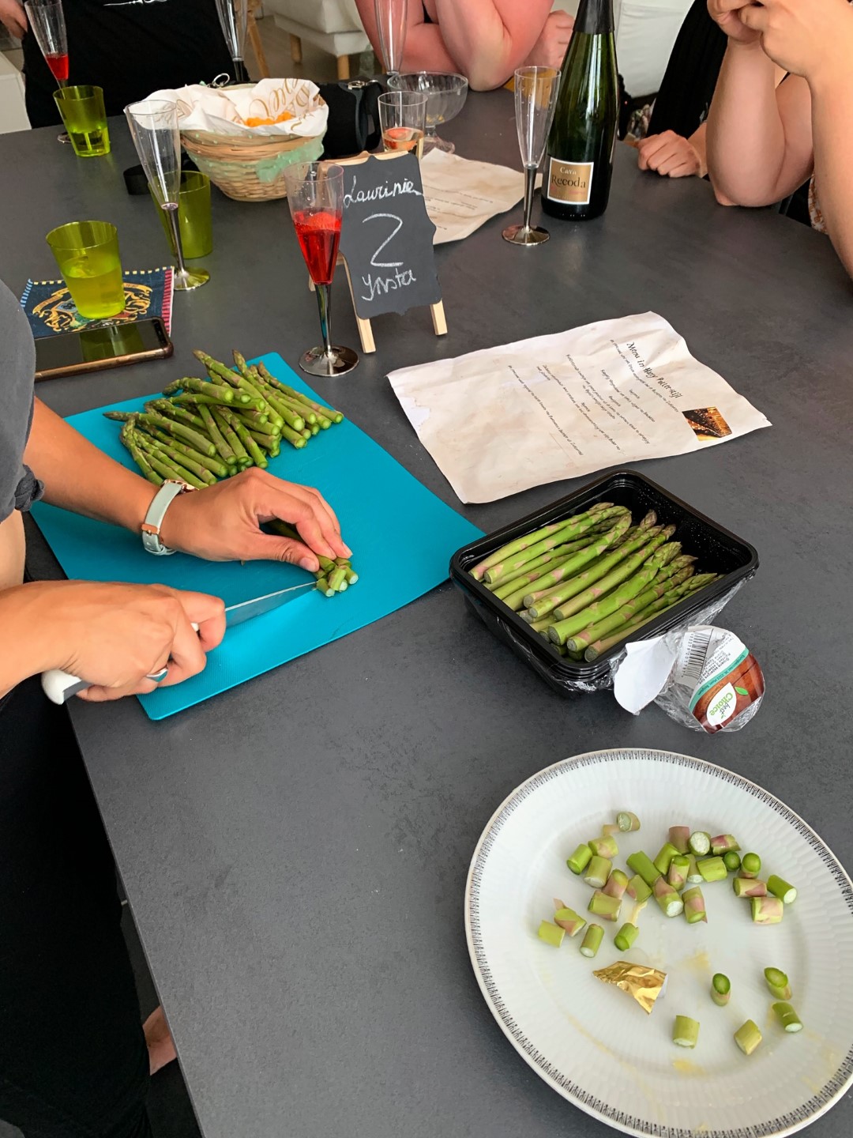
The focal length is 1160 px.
[request] Could you estimate how far the kitchen knife is from the camera (cm)? Leave out the unit.
[reply] 77.9
[request] Would you say the asparagus in tray at pixel (x=591, y=577) is behind the printed menu paper at pixel (x=569, y=408), depth-wise, from the camera's view?
[reply] no
[request] distance from camera to the black plastic tray at pixel (x=640, y=502) (cm)? Leave out the unit.
[reply] 81.2
[request] quick q: pixel (x=516, y=587) under 200 centimeters from the cam?
[reply] yes
[request] What distance separates pixel (x=223, y=943) from the camera (cm)? Leave out the unit.
[reply] 62.2
